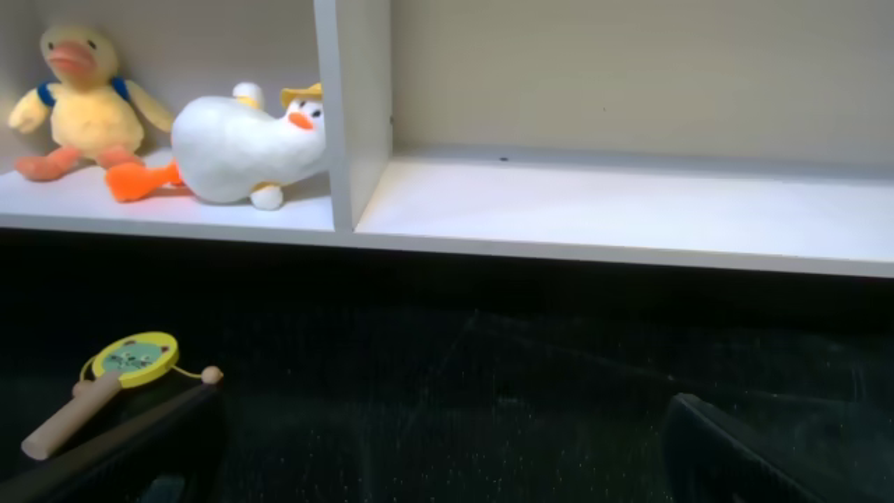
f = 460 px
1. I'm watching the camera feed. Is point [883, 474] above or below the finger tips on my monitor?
In the image, point [883, 474] is below the finger tips.
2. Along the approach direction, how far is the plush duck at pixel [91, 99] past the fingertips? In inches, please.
Something like 12.5 inches.
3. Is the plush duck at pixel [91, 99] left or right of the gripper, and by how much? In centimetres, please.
Just about 30.2 centimetres left.
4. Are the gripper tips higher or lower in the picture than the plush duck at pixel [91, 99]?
The gripper tips are lower in the picture.
